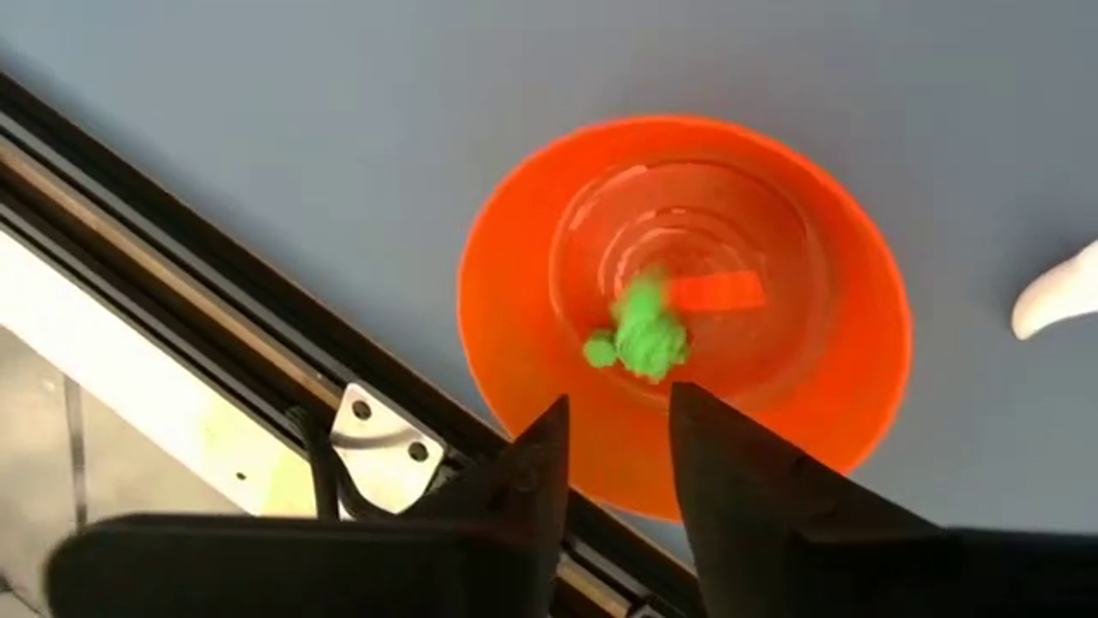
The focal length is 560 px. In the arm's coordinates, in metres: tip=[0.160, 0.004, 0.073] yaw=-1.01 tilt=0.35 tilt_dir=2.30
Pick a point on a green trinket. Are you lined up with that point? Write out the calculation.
Green trinket: pixel (640, 335)
Spot straight below the gripper: (673, 278)
Offset right in the picture ≈ -0.008 m
Offset up in the picture ≈ -0.018 m
Picture right, in the arm's axes = (cos(yaw), sin(yaw)) = (cos(-1.01), sin(-1.01)) = (0.532, -0.847)
Picture up, in the arm's axes = (-sin(yaw), cos(yaw)) = (0.847, 0.532)
Move = offset right * picture right + offset up * picture up = -0.008 * (0.532, -0.847) + (-0.018) * (0.847, 0.532) = (-0.020, -0.003) m
New position = tip + move = (0.160, 0.004) + (-0.020, -0.003) = (0.140, 0.001) m
Length of the move = sqrt((-0.020)^2 + (-0.003)^2) = 0.02022 m
Lined up (within 0.02 m)? 0.02022 >= 0.02, so no
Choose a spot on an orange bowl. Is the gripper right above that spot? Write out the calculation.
Orange bowl: pixel (860, 327)
Spot straight below the gripper: (673, 278)
Offset right in the picture ≈ 0.053 m
Offset up in the picture ≈ -0.002 m
Picture right, in the arm's axes = (cos(yaw), sin(yaw)) = (cos(-1.01), sin(-1.01)) = (0.532, -0.847)
Picture up, in the arm's axes = (-sin(yaw), cos(yaw)) = (0.847, 0.532)
Move = offset right * picture right + offset up * picture up = 0.053 * (0.532, -0.847) + (-0.002) * (0.847, 0.532) = (0.027, -0.046) m
New position = tip + move = (0.160, 0.004) + (0.027, -0.046) = (0.187, -0.042) m
Length of the move = sqrt(0.027^2 + (-0.046)^2) = 0.053 m
Lined up (within 0.02 m)? 0.053 >= 0.02, so no
